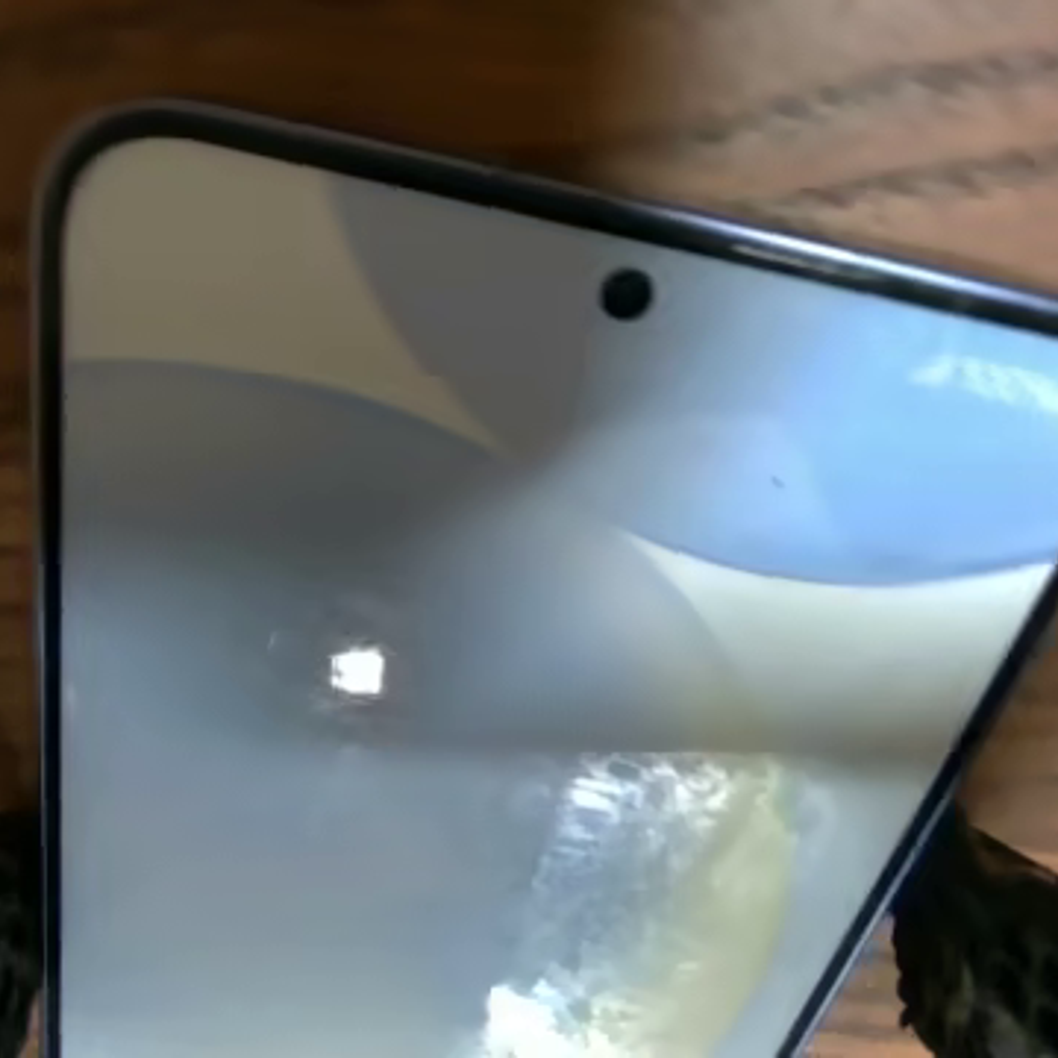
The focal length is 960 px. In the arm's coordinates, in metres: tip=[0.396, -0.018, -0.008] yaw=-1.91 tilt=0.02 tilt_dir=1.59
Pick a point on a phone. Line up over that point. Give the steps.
Phone: pixel (580, 498)
Where the gripper would land: (483, 868)
Error right in the image: about 0.007 m
Error up in the image: about 0.042 m
Image right, in the arm's axes = (cos(yaw), sin(yaw)) = (cos(-1.91), sin(-1.91)) = (-0.333, -0.943)
Image up, in the arm's axes = (-sin(yaw), cos(yaw)) = (0.943, -0.333)
Move = error right * image right + error up * image up = 0.007 * (-0.333, -0.943) + 0.042 * (0.943, -0.333) = (0.037, -0.021) m
Target = tip + move = (0.396, -0.018) + (0.037, -0.021) = (0.433, -0.039) m
Distance to move = sqrt(0.037^2 + (-0.021)^2) = 0.043 m
Lined up before moving (within 0.02 m)? 0.043 >= 0.02, so no
